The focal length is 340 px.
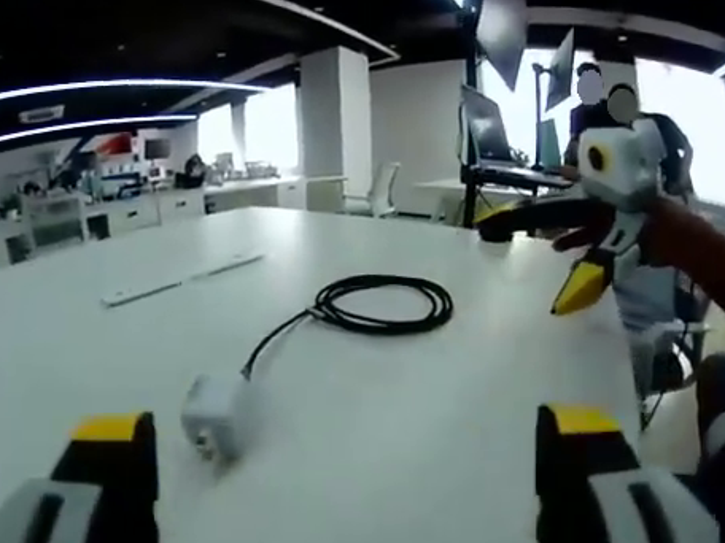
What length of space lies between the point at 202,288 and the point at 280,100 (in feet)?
19.226

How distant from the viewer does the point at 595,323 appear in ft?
1.077

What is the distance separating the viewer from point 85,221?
5.104ft

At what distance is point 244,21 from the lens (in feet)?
9.497

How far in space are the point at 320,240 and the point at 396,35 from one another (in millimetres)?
4379

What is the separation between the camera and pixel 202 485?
0.154 metres

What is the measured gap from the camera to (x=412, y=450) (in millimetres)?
191

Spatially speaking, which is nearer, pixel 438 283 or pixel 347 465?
pixel 347 465

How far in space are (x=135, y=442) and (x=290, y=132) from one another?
233.88 inches

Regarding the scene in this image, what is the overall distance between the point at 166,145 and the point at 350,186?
2.943 m

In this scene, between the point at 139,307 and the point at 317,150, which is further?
the point at 317,150

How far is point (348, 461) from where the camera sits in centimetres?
18.4

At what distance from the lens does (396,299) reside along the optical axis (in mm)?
426

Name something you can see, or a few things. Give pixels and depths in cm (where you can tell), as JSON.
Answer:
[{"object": "small white charger adapter", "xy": [210, 416], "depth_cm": 16.2}, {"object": "loose coil", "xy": [380, 305], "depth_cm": 40.5}, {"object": "stand", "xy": [471, 177]}, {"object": "white table", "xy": [426, 419], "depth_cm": 21.8}]

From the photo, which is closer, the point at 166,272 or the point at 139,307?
the point at 139,307

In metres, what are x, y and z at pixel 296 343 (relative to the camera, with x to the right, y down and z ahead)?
(-0.064, 0.071, 0.322)

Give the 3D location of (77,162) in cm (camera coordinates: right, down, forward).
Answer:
(-437.4, -167.7, 365.9)

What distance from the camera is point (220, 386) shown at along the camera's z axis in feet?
0.625
